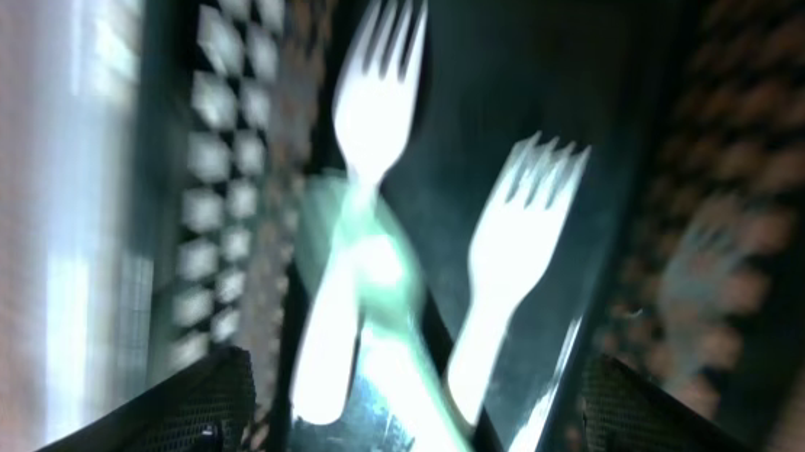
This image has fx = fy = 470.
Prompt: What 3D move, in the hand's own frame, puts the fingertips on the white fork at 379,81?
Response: The white fork at 379,81 is 1.2 centimetres to the left, 4.7 centimetres up and 8.3 centimetres forward.

